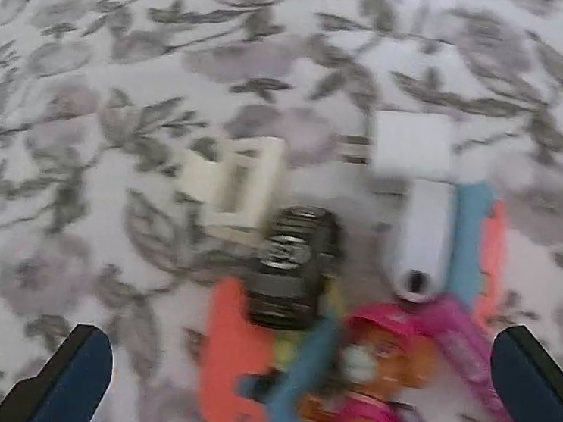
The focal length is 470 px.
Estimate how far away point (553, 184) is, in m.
0.238
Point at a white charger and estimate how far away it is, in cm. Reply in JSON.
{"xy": [411, 141], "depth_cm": 23.0}
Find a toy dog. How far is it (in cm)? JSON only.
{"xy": [376, 406], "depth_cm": 17.3}
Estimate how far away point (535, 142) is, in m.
0.251
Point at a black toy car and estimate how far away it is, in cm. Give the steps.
Pixel: (297, 266)
Endpoints: (258, 258), (330, 284)
Span in pixels = sqrt((330 - 258)**2 + (284 - 258)**2) = 77 px
Actual span ~ 3.3 cm
Distance = focal length * actual span / span in pixels = 470 * 3.3 / 77 = 20.1 cm
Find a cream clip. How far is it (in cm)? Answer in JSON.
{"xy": [236, 179], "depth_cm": 23.3}
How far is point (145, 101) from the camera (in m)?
0.293
